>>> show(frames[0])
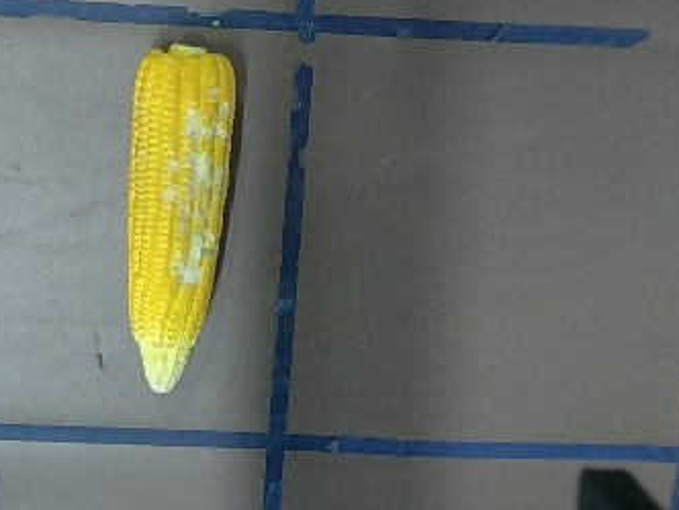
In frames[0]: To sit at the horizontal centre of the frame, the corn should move right.
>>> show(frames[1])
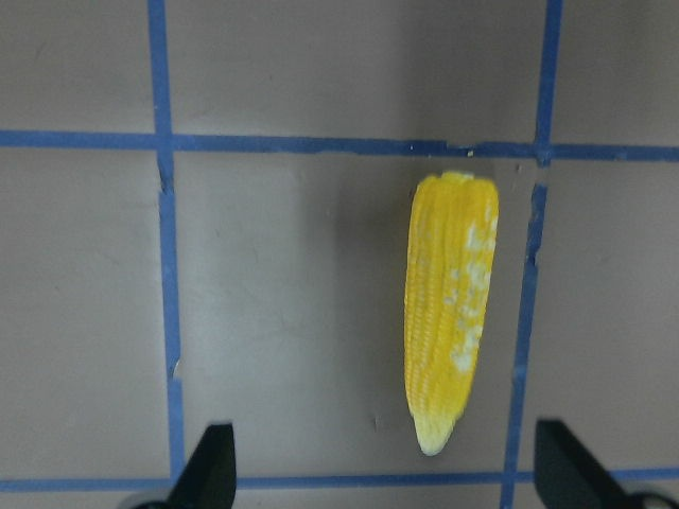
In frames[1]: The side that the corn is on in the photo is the right.
